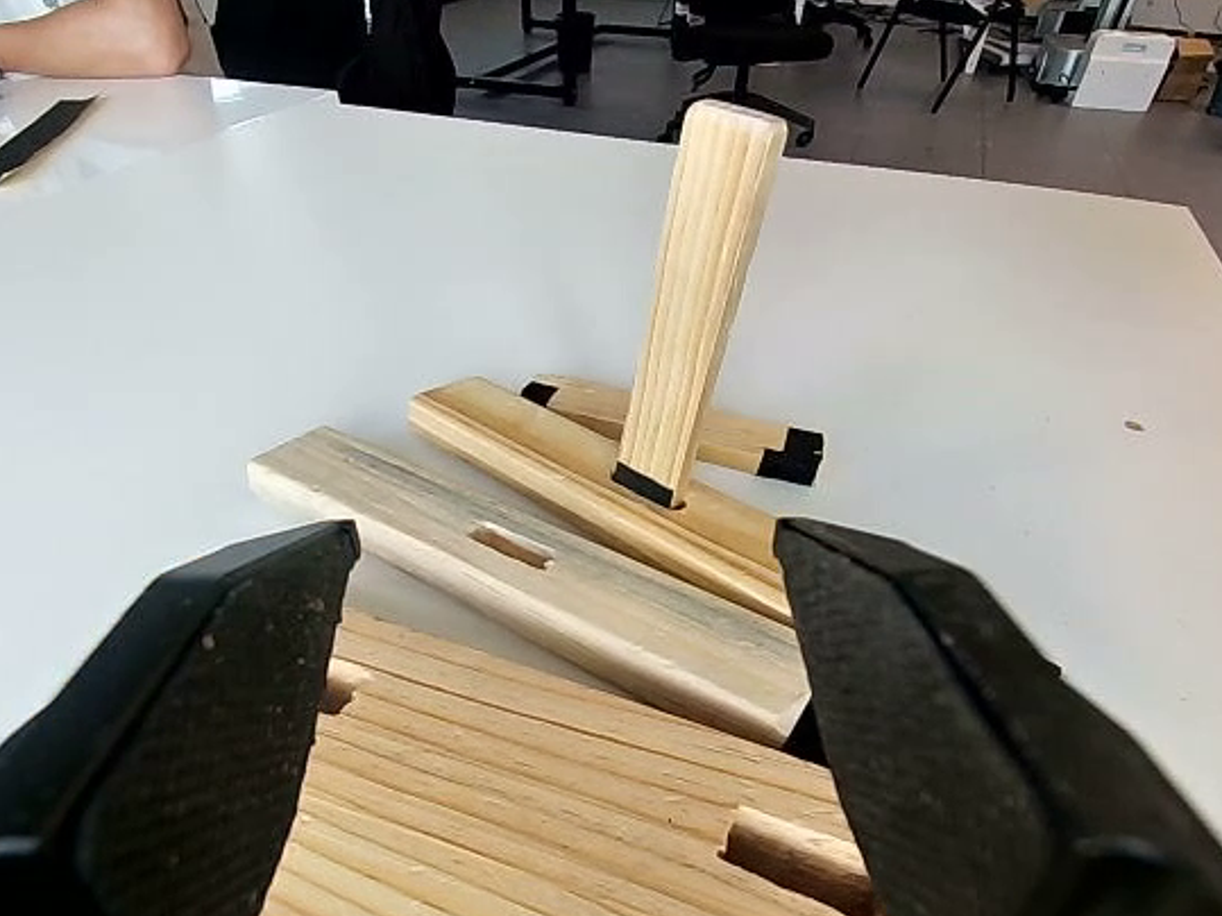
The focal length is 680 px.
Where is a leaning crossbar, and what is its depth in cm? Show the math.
Position in the image: (703, 300)
Edges: (644, 496), (741, 107)
Size in pixels = sqrt((741 - 644)^2 + (496 - 107)^2) = 401 px
True size: about 12.1 cm
Depth = focal length * true size / size in pixels = 680 * 12.1 / 401 = 20.5 cm
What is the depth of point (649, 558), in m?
0.232
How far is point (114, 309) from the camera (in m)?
0.386
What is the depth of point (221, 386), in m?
0.331
